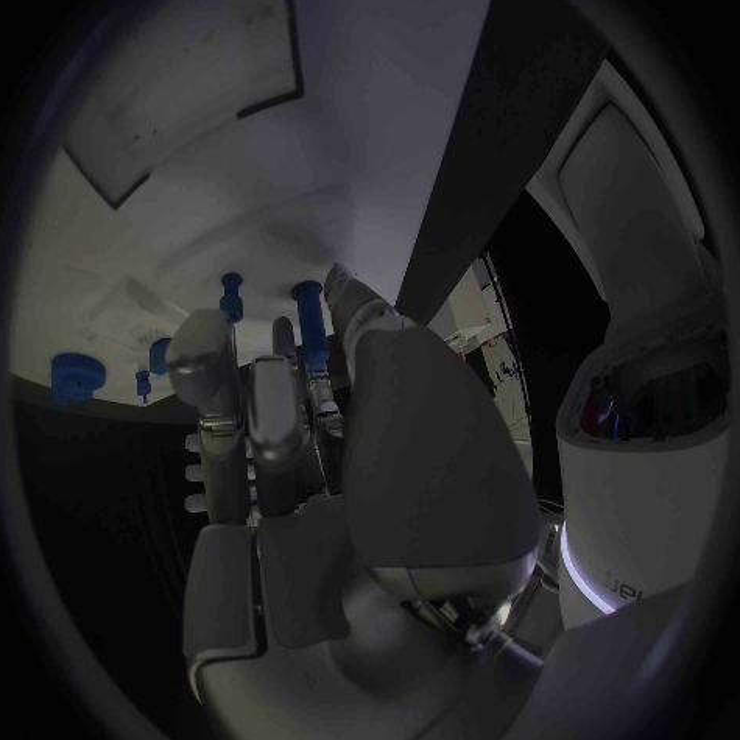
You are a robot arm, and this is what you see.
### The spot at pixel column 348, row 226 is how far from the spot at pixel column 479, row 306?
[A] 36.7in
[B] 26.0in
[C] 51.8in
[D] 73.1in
[D] 73.1in

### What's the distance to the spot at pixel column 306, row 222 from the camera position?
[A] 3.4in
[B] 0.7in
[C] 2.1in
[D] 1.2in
[A] 3.4in

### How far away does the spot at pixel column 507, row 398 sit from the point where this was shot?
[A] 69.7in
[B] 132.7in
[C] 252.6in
[B] 132.7in

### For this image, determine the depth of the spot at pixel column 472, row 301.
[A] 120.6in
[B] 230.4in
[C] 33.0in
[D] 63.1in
[D] 63.1in

